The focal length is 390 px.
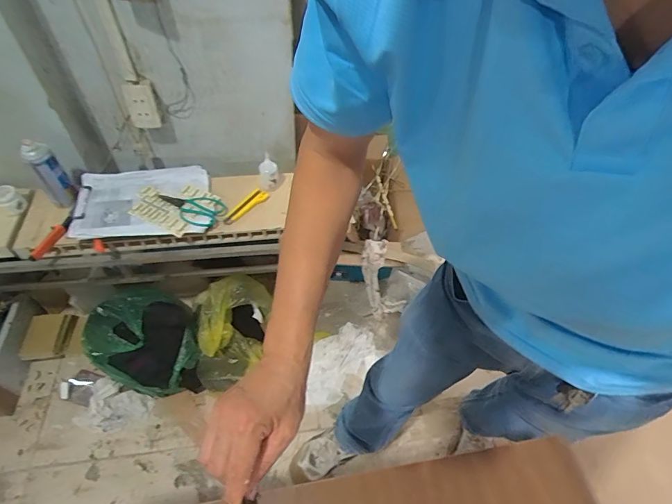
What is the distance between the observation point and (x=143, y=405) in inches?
45.53

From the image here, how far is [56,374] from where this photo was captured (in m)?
1.208

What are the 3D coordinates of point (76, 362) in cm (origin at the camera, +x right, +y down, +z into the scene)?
(-84.1, 35.7, 125.7)

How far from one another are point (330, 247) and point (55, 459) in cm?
116.7

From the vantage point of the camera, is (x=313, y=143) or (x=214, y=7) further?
(x=214, y=7)

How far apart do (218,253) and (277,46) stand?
21.13 inches

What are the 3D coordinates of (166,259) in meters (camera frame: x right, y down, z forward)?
(-0.449, 0.019, 1.029)

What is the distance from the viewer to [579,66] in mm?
189

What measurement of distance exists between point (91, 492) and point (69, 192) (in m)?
0.802

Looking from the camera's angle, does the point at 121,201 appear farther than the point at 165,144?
No

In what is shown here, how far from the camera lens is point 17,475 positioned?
3.476 ft

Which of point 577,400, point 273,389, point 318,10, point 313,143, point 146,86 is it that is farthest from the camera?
point 146,86

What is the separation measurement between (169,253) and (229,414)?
734 mm

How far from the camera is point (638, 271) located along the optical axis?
239 millimetres

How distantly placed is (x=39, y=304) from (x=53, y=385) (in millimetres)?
253

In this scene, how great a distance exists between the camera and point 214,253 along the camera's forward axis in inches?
40.18

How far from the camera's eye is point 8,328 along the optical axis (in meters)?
1.089

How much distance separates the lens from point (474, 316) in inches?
21.99

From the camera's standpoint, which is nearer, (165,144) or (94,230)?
(94,230)

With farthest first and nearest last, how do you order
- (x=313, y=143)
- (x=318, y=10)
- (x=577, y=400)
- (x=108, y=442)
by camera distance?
(x=108, y=442) > (x=577, y=400) > (x=313, y=143) > (x=318, y=10)

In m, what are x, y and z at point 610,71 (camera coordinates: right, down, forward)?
(0.127, -0.084, 0.179)

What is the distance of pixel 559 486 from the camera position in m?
0.381

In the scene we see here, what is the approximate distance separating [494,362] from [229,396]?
0.406 m
